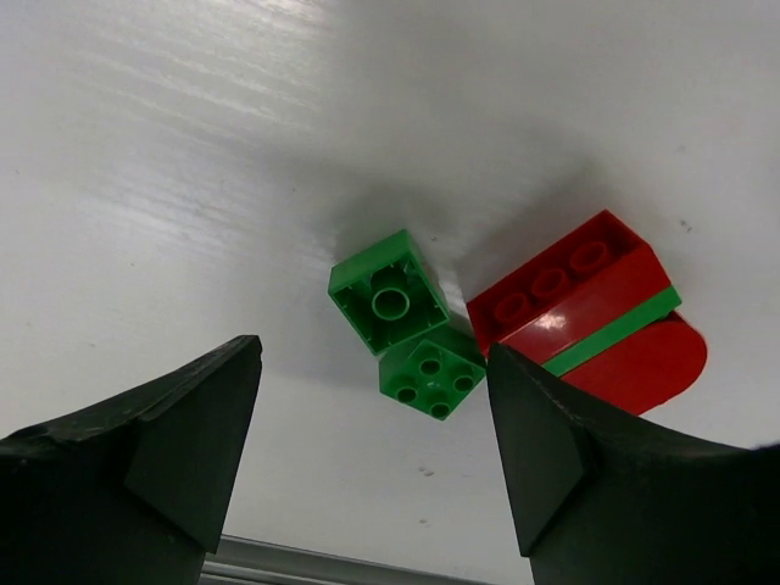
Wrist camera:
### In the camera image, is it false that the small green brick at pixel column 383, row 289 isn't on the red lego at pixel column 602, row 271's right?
no

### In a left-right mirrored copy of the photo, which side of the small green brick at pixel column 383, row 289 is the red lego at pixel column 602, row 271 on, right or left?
left

